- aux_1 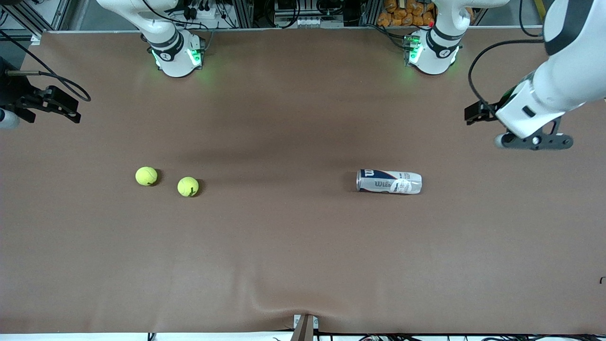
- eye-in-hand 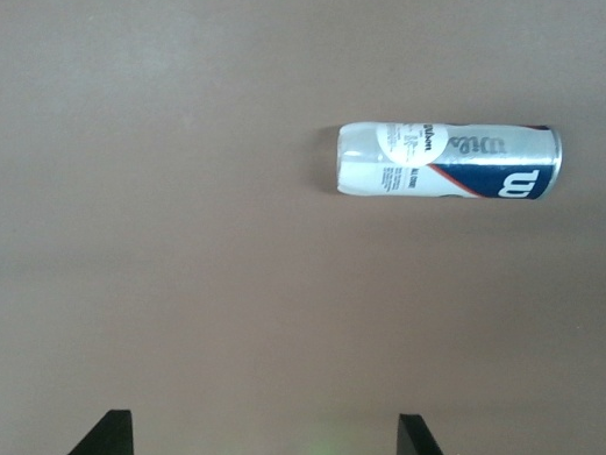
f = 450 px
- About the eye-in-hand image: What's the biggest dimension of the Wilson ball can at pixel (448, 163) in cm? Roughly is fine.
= 21
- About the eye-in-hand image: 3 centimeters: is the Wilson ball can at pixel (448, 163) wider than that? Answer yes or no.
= Yes
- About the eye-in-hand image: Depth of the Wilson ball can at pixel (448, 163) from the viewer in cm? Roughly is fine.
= 44
